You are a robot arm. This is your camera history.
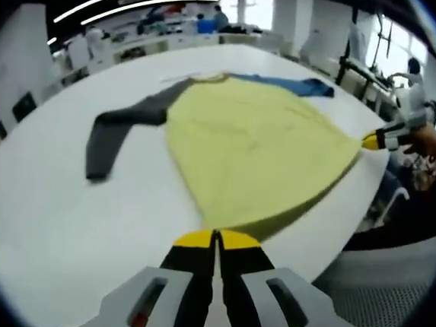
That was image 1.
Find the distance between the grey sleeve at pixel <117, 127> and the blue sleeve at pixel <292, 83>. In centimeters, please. My estimate is 53 cm.
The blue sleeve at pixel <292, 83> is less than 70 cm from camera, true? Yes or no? yes
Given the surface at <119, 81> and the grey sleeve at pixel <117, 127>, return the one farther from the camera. The surface at <119, 81>.
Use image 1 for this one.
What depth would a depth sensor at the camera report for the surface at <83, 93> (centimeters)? The depth is 47 cm.
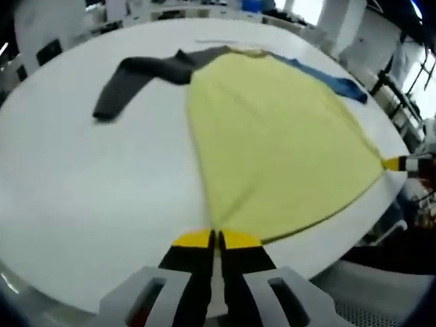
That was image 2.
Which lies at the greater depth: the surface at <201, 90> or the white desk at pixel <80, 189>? The surface at <201, 90>, it's more distant.
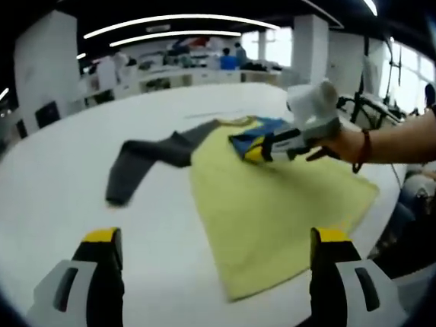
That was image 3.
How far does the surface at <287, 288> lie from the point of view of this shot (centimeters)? 13 cm from the camera.
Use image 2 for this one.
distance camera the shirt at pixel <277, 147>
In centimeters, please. The depth is 19 cm.
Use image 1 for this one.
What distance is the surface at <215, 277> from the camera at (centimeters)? 13 cm or so.
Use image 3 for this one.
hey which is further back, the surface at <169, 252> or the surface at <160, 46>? The more distant is the surface at <160, 46>.
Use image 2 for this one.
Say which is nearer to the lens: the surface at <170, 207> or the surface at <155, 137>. The surface at <170, 207> is in front.
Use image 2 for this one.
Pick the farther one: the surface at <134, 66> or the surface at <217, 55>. The surface at <217, 55>, by depth.
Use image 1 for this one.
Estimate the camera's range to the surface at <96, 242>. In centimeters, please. 14 cm.
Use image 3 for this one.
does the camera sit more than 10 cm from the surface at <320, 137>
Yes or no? yes
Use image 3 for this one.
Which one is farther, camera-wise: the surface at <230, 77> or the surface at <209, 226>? That would be the surface at <230, 77>.
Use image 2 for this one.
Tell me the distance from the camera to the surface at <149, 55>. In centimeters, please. Approximately 31 cm.
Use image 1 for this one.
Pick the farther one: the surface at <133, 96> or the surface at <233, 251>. Farther: the surface at <133, 96>
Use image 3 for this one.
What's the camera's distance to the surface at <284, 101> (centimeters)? About 73 cm from the camera.
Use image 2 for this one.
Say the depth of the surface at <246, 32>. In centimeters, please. 52 cm.
